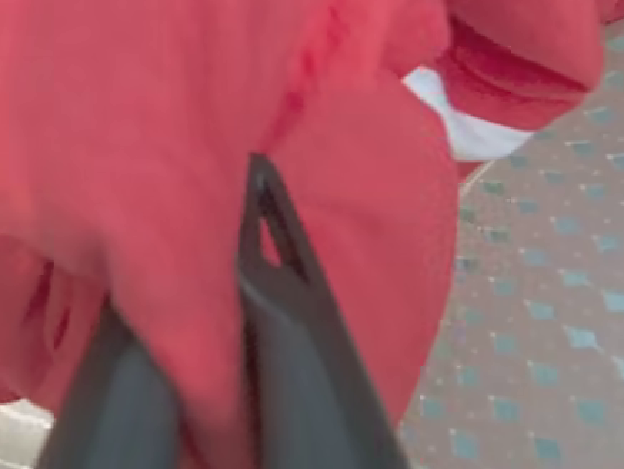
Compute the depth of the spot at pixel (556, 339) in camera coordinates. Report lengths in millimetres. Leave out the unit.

168

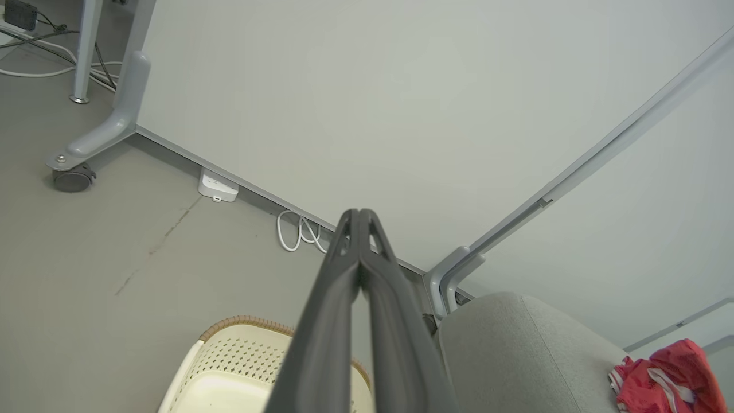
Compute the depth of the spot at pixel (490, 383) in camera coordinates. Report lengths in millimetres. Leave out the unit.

523

